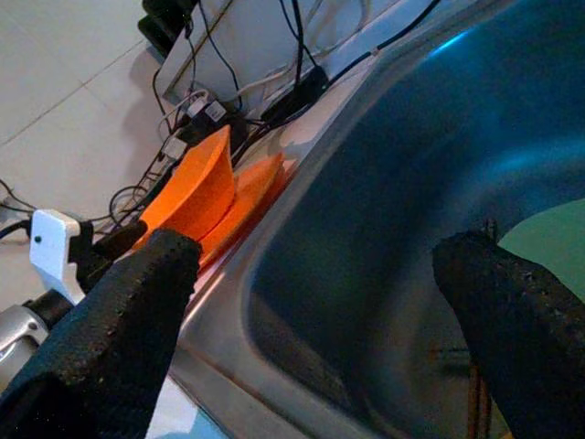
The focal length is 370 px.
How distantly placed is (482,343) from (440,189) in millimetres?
349

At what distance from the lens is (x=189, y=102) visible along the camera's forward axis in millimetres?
832

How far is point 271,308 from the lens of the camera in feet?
0.912

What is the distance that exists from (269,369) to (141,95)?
0.888 m

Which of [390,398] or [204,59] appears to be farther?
[204,59]

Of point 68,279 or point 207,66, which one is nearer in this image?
point 68,279

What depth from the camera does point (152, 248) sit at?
0.268 ft

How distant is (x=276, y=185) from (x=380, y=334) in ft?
0.591

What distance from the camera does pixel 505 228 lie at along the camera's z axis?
364 mm

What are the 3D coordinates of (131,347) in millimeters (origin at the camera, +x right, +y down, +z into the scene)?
(-29, 23, 63)

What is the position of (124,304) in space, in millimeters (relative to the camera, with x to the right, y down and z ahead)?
(-30, 16, 65)

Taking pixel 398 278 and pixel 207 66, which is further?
pixel 207 66

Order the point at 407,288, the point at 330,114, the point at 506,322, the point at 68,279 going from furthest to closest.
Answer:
1. the point at 330,114
2. the point at 407,288
3. the point at 68,279
4. the point at 506,322

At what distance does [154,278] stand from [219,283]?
0.796ft

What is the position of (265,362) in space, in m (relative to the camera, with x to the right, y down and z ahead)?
(-0.016, 0.081, 0.198)

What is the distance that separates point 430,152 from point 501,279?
1.147 ft

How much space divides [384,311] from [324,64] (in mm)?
409

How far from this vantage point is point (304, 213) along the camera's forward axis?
340mm

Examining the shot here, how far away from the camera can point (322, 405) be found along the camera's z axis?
149 mm

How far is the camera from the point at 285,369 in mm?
197

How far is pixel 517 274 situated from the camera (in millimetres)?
73

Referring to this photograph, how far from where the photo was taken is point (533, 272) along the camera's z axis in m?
0.073

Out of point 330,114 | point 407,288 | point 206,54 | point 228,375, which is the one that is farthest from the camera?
point 206,54
